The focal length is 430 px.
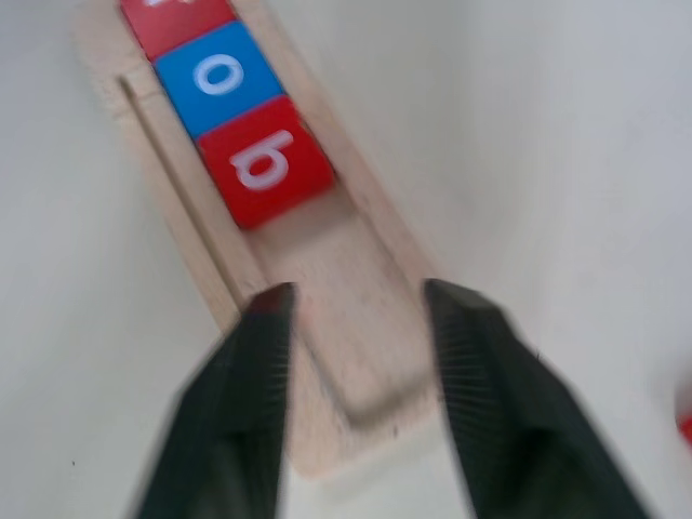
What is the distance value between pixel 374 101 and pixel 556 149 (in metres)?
0.063

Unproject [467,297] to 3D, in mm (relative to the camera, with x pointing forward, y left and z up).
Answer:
(84, -25, -8)

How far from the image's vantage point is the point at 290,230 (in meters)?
0.131

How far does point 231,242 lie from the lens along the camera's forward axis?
129 millimetres

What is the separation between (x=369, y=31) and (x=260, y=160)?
0.066 m

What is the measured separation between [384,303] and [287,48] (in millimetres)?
91

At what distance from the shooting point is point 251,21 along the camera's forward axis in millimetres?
142

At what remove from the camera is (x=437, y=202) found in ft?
0.444

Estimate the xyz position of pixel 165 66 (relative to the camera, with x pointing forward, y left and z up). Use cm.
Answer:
(13.5, 5.6, 6.2)

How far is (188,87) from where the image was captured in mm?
133

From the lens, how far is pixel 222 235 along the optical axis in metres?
0.129

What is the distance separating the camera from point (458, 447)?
78 millimetres

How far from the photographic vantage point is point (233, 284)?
127mm

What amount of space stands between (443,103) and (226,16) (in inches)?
3.07

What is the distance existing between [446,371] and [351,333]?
0.144 feet

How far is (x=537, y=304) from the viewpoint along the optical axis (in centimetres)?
12.8

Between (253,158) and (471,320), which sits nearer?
(471,320)

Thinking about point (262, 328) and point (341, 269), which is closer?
point (262, 328)

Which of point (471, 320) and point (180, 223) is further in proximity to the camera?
point (180, 223)

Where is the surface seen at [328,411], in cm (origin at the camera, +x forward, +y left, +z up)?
(11.9, 0.3, -4.2)
